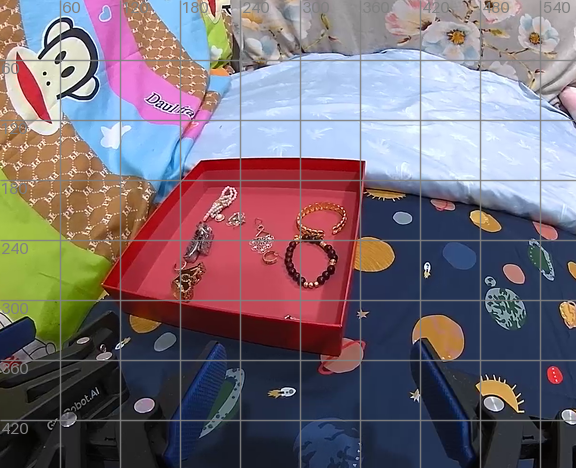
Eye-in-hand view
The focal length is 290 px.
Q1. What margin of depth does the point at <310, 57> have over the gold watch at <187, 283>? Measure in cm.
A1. 63.3

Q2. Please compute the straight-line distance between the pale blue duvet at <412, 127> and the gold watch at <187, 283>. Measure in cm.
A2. 43.8

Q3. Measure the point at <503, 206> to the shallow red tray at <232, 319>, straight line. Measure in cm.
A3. 37.3

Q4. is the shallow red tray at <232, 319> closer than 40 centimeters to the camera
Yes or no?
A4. yes

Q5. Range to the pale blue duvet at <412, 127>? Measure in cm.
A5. 46.5

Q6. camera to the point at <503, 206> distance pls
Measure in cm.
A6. 32.6

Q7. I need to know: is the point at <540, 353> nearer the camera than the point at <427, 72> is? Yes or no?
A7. yes

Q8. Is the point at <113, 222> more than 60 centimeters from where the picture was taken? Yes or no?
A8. no

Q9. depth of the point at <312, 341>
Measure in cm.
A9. 21.1

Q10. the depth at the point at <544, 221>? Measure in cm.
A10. 31.1

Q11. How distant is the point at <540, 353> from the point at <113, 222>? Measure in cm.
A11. 52.0

